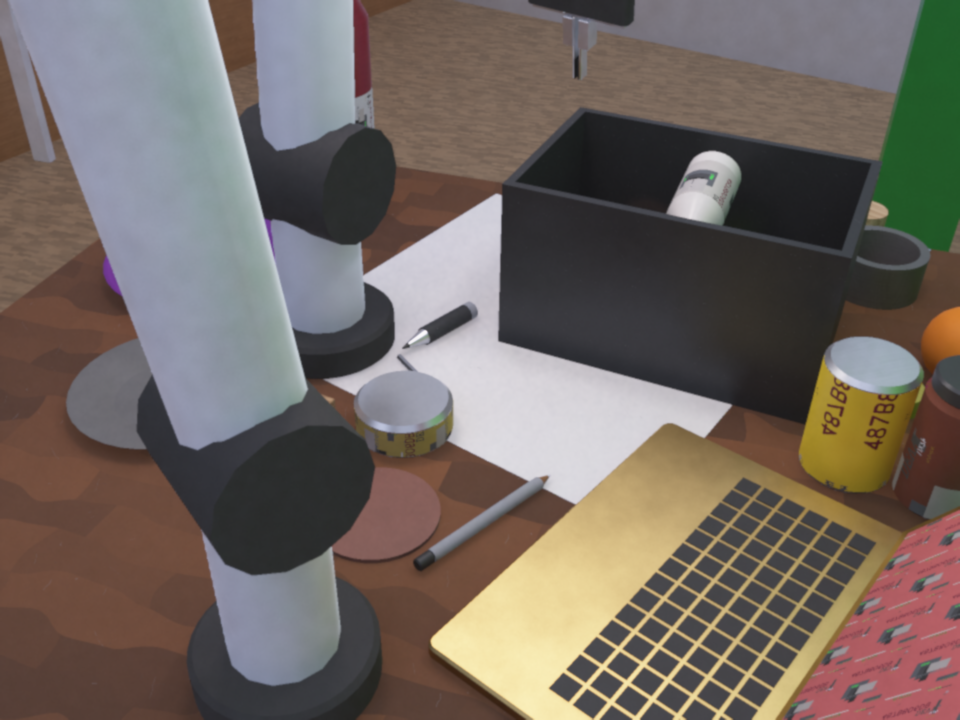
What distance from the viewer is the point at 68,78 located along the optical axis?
0.378 m

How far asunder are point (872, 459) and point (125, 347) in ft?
2.200

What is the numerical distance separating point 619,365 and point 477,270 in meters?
0.231

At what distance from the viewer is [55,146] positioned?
3.343 metres

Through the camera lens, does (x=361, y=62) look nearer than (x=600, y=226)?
No

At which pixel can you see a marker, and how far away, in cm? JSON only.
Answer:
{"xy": [443, 325], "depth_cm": 97.6}

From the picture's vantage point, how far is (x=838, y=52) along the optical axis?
3.867m

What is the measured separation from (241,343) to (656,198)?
664 millimetres

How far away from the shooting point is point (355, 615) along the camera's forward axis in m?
0.661

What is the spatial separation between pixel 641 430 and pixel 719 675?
265mm

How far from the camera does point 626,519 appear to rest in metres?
0.768

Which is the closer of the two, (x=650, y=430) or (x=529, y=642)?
(x=529, y=642)

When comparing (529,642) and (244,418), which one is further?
(529,642)

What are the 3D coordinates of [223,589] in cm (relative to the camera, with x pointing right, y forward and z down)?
(-14.9, 57.8, 13.3)

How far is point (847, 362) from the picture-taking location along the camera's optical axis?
772 millimetres

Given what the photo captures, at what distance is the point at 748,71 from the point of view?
400.1 centimetres

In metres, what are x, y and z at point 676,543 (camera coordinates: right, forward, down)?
(0.148, 0.748, 0.138)

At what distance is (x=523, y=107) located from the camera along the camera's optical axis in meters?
3.667
